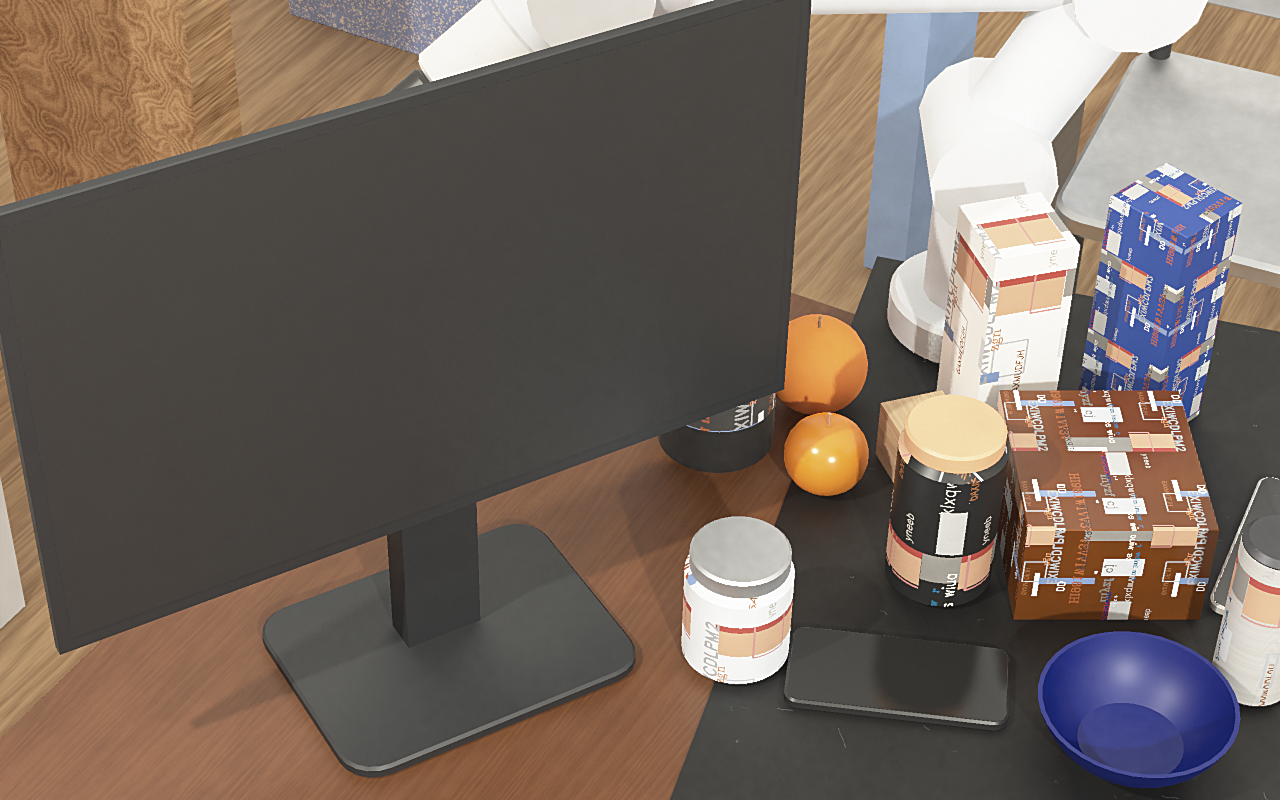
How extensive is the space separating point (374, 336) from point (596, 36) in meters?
0.225

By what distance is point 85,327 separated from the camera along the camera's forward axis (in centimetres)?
139.0

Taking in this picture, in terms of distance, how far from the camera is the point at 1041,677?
64.61 inches

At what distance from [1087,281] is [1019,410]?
1.877 meters

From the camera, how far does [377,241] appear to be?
1464mm

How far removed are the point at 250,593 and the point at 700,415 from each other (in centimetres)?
34.3

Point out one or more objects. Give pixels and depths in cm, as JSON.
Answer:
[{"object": "jar", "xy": [946, 500], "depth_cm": 168.0}]

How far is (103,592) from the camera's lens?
151.1 cm

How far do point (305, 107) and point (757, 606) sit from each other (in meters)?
2.446

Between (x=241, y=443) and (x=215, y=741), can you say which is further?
(x=215, y=741)

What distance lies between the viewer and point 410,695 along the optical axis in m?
1.664

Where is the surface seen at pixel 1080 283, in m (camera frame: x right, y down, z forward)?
(0.638, -0.169, 3.609)

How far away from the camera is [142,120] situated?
10.633ft

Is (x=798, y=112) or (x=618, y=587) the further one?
(x=618, y=587)

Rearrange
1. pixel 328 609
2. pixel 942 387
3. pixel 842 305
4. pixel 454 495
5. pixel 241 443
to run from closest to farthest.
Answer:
pixel 241 443 < pixel 454 495 < pixel 328 609 < pixel 942 387 < pixel 842 305

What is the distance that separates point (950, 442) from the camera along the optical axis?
167.2 cm

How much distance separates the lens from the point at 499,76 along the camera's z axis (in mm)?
1441

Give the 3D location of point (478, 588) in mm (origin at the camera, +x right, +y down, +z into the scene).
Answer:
(-110, 129, 1700)
